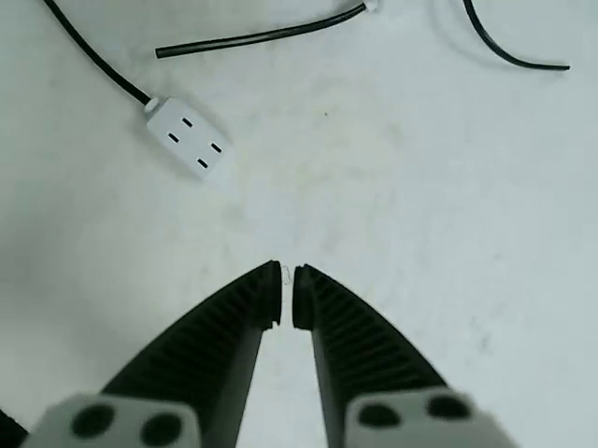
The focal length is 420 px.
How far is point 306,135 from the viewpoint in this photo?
27.5 centimetres

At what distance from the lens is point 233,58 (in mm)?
262

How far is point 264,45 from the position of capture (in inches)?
10.42

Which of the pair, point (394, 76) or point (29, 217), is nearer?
point (29, 217)

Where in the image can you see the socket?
[188, 138]

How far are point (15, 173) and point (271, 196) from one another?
15.1cm

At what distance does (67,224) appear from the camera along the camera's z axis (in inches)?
10.09

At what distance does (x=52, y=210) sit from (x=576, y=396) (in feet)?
1.31

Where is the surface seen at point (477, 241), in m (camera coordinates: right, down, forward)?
(0.122, 0.012, 0.304)

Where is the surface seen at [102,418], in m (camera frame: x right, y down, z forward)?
(-0.035, 0.033, 0.072)

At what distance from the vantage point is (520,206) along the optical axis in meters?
0.31

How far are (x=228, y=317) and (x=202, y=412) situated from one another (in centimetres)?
2.9

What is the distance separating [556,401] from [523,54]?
0.26 metres

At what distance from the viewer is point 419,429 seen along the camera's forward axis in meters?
0.07

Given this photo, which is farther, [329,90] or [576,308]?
[576,308]

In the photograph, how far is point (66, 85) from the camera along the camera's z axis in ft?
0.81

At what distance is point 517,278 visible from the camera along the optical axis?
0.31 metres

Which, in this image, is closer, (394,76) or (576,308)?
(394,76)
